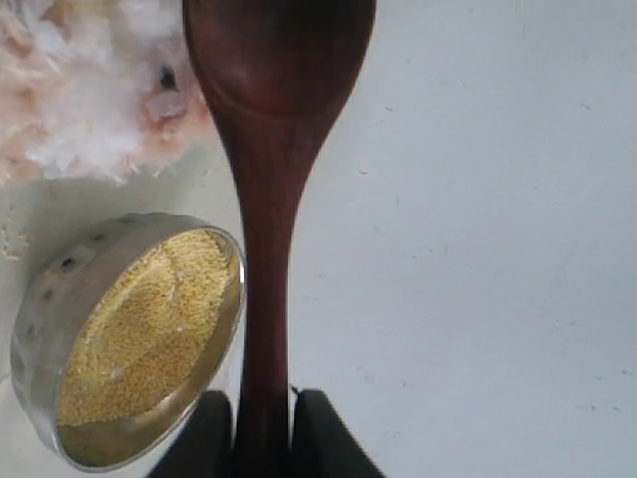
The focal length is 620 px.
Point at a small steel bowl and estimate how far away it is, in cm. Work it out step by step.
Pixel: (43, 328)
Endpoints: (48, 445), (192, 218)
Size in the image = √((192 - 48)² + (445 - 218)²) = 269 px
Real size ≈ 12.4 cm
Distance from the camera = focal length × real size / size in the image = 620 × 12.4 / 269 = 28.6 cm
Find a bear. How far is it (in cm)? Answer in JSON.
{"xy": [29, 84], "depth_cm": 13.1}
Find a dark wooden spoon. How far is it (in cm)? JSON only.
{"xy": [268, 234], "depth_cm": 10.9}
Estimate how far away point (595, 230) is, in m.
0.418
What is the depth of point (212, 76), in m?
0.110
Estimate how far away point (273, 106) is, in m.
0.109
